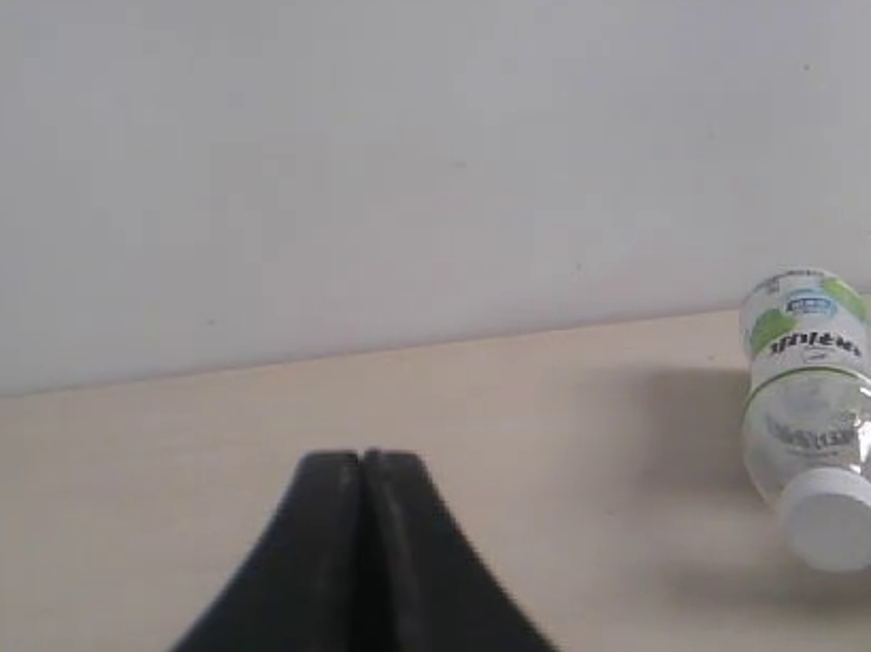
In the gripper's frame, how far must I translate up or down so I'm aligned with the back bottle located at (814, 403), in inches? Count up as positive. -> -6.0
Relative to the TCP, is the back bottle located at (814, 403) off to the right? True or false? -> True.
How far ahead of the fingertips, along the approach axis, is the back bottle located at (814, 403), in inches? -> 12.1
